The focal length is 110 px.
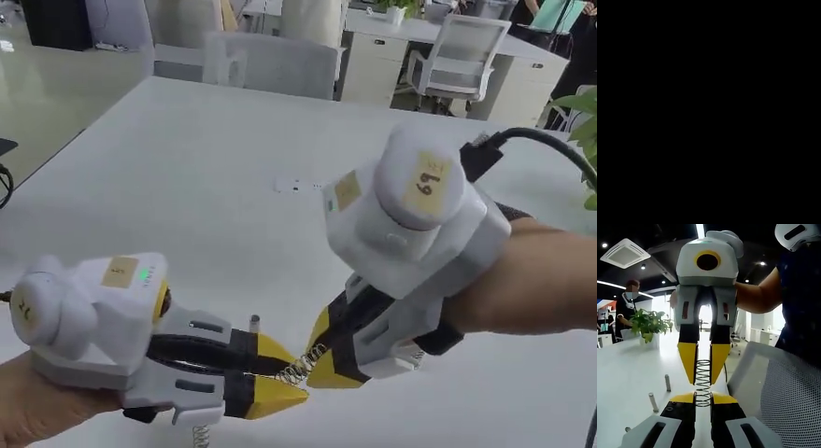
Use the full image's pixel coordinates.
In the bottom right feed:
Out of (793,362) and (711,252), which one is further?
(793,362)

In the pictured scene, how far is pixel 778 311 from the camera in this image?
3581mm

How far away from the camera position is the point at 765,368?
0.24m

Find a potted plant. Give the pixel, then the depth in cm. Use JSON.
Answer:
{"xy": [650, 323], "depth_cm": 70.2}

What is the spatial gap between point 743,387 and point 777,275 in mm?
370

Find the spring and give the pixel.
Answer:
[704, 382]

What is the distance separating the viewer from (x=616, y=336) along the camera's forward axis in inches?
42.19

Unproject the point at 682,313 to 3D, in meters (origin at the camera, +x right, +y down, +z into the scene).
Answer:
(-0.032, -0.027, 0.123)

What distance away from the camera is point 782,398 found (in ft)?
0.47

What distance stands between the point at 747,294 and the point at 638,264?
3.95 m

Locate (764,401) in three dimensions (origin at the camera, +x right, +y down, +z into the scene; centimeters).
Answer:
(13.0, 14.9, 18.7)

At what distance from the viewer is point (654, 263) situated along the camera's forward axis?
8.423 ft

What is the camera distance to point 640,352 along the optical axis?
0.67 meters

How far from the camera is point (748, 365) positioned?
0.30m

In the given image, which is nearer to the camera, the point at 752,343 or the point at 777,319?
the point at 752,343

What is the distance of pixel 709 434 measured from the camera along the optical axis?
145 mm

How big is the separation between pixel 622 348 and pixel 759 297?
110.6 centimetres

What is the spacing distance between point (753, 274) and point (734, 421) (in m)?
4.67

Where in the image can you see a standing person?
(627, 308)

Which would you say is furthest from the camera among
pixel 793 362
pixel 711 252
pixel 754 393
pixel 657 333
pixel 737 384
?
pixel 657 333
